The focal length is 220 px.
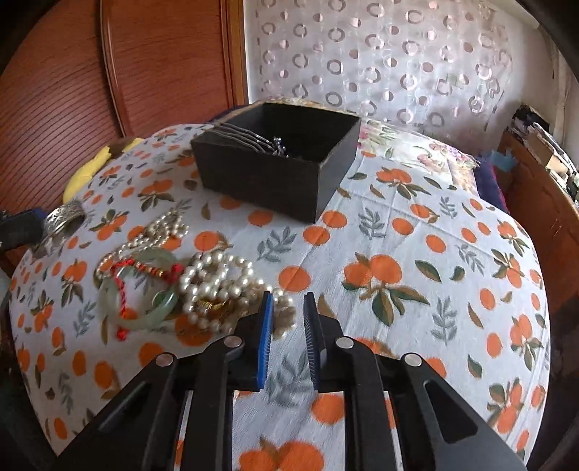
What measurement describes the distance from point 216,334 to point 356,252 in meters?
0.115

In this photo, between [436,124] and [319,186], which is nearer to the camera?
[319,186]

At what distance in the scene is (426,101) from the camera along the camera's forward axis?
1304 mm

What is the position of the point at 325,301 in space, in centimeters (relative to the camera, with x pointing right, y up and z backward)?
(2.4, -3.7, -13.9)

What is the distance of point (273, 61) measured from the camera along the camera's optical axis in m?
1.585

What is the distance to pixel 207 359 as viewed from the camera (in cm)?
6.5

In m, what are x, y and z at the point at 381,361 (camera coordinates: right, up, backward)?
(0.035, -0.044, -0.070)

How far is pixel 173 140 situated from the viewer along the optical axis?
0.319 m

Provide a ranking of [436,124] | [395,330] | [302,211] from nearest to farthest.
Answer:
[395,330] → [302,211] → [436,124]

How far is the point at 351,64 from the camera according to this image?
1.368m

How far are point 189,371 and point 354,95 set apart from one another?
2121 mm

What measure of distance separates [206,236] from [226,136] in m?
0.101

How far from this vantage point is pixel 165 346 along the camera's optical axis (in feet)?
0.386

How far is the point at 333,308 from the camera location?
0.445 feet

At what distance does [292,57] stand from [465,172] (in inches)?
68.28

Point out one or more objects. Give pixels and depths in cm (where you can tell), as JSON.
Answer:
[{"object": "orange-print cloth", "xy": [416, 254], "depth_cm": 16.1}, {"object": "wooden headboard", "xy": [108, 71]}, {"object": "jade bangle", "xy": [141, 289]}]

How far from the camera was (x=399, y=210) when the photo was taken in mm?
193

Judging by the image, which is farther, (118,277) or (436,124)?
(436,124)
